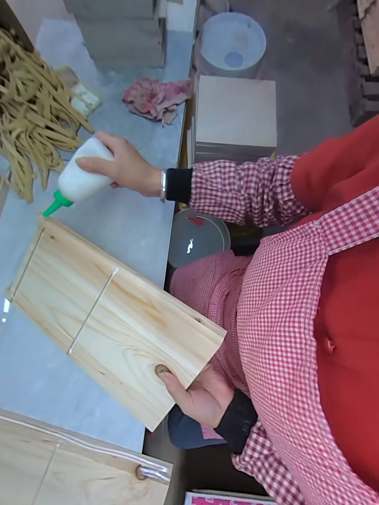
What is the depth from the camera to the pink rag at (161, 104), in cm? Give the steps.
Opposite edges: (122, 97), (191, 97)
Physical span across the line of sight ≈ 16.0 cm
Apparent span = 191 - 122 = 69 px
Focal length ≈ 210 px
Distance from the camera = focal length × physical span / apparent span = 210 × 16.0 / 69 = 48.7 cm
